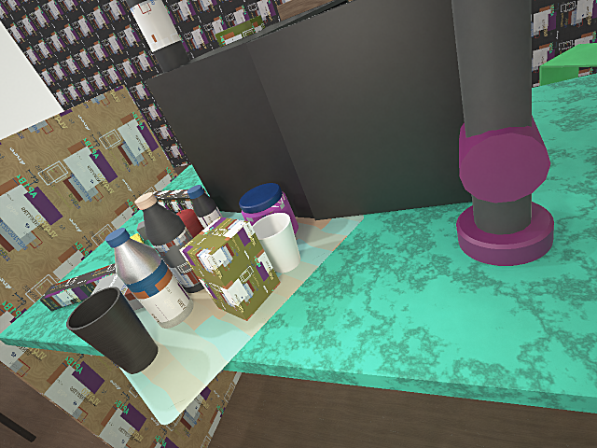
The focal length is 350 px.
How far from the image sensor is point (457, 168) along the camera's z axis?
20.43 inches

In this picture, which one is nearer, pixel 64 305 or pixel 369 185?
pixel 369 185

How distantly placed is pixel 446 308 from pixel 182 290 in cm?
39.3

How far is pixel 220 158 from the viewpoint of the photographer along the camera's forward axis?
2.353ft

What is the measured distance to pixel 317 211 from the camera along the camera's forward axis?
0.65 metres

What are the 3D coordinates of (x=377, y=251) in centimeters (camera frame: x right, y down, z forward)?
(12.1, 4.2, 53.1)

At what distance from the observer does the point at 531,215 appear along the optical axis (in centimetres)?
42.5

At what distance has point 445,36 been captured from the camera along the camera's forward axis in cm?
42.4

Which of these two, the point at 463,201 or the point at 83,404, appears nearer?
the point at 463,201

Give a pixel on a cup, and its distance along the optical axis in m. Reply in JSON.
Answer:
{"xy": [280, 243], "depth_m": 0.528}

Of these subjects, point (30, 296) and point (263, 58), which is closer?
point (263, 58)

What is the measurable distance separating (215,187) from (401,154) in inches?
17.25

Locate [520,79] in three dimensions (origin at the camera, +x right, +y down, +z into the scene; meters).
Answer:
(0.209, -0.136, 0.326)

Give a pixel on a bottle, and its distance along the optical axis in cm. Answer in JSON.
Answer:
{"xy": [169, 240], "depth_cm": 55.1}

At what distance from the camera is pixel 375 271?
1.634ft

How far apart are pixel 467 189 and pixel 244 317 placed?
1.111 feet

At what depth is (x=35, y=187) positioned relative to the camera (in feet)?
2.96

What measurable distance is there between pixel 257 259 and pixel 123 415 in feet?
2.97

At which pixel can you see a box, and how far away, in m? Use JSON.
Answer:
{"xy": [231, 266], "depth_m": 0.471}

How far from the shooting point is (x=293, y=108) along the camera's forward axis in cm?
53.7
